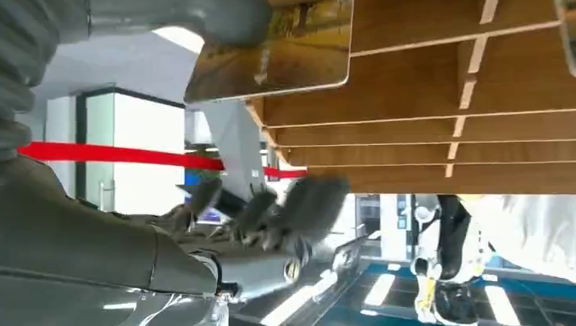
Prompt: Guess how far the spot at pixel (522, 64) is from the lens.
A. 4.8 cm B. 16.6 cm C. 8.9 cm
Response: B

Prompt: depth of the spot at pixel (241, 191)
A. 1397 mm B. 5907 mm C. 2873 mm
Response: A

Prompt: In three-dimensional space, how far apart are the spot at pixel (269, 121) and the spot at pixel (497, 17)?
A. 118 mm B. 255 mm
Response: A

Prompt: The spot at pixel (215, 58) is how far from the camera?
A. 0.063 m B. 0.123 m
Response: B

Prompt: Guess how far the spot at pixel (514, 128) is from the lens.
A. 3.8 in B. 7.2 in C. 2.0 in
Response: B

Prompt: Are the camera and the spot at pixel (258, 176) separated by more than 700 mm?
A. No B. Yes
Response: B

